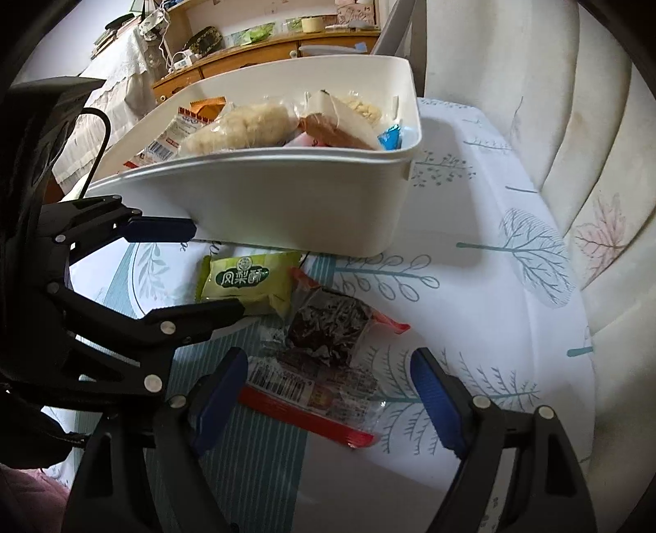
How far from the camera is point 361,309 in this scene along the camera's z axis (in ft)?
0.421

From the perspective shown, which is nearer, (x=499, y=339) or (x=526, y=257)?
(x=499, y=339)

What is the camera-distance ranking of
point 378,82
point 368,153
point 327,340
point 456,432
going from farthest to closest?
point 378,82 → point 327,340 → point 368,153 → point 456,432

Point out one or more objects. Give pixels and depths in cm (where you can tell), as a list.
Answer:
- bin [308,205]: 12.4 cm
- patterned tablecloth [472,287]: 15.1 cm
- green packet [250,279]: 15.0 cm
- wooden dresser [267,45]
- cream curtain [574,144]

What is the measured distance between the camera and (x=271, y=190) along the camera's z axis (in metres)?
0.118

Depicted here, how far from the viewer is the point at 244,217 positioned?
14.6 cm

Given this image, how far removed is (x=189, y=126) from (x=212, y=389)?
0.687 ft

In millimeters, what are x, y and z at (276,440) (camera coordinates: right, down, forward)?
(-29, 88, 119)

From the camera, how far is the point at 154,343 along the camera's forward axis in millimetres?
82

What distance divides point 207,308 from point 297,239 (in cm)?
7.3

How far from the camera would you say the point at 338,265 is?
0.556 ft

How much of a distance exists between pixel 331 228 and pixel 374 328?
63 millimetres

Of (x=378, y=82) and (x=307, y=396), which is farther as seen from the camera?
(x=378, y=82)

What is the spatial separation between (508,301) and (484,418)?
0.373ft

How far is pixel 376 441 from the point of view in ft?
0.376

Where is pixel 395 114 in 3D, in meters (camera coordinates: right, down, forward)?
(0.082, -0.207, 0.251)

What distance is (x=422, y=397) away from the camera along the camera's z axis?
9.7cm

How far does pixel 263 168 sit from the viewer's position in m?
0.104
